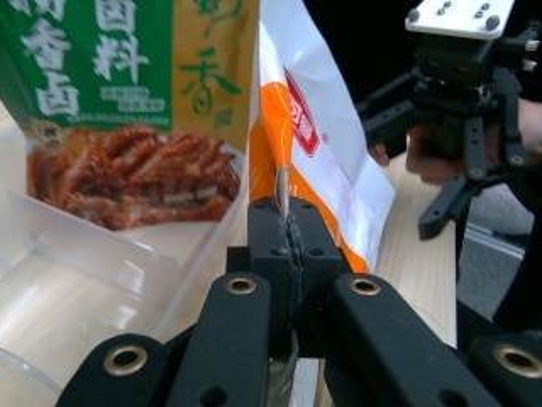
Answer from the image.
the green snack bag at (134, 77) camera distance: 8.2 inches.
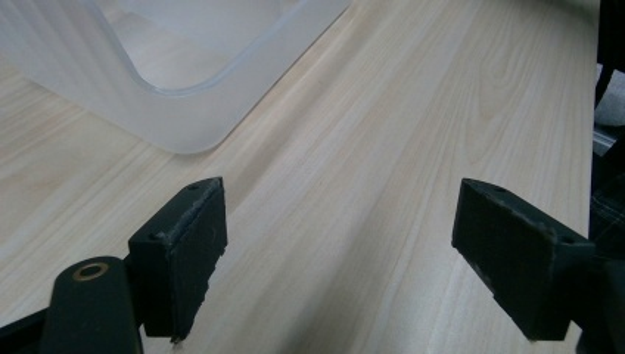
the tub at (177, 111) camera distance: 5.0 inches.
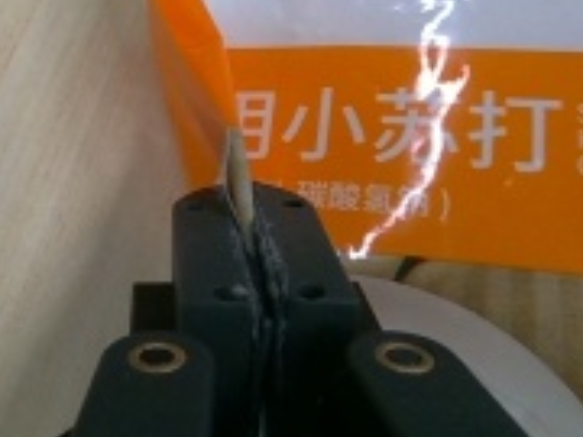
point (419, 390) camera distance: 2.7 inches.
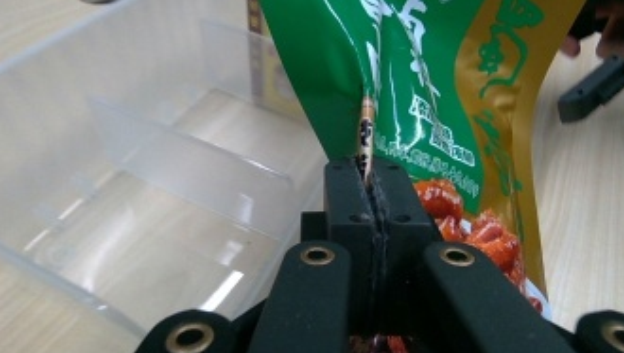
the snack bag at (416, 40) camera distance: 5.4 inches.
